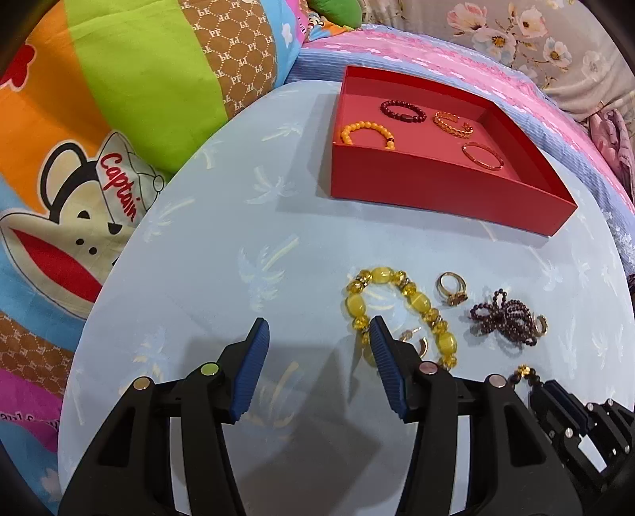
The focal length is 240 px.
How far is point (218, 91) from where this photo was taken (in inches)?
8.99

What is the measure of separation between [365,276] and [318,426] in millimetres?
92

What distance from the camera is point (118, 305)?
5.28 inches

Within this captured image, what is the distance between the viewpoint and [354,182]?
0.166 metres

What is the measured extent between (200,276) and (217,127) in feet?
0.679

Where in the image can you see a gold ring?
[450, 288]

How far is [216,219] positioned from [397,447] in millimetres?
193

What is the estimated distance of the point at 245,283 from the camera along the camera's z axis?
14.7 centimetres

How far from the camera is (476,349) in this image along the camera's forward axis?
0.124 meters

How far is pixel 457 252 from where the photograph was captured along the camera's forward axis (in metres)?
0.160

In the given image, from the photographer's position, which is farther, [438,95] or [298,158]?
[438,95]

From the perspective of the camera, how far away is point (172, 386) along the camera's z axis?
0.070m

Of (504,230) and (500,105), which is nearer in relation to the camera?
(504,230)

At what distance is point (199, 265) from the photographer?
153 mm

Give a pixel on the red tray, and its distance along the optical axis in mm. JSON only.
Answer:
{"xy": [436, 190], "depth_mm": 159}

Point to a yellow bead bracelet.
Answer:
(355, 307)

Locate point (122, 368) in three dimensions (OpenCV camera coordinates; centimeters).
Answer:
(-13.1, 7.4, 11.1)

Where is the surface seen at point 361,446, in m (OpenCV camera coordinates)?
(0.023, 0.099, 0.099)

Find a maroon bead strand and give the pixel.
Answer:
(503, 322)

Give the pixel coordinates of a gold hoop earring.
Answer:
(415, 341)

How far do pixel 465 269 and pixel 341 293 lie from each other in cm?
9.3

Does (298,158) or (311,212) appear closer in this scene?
(311,212)
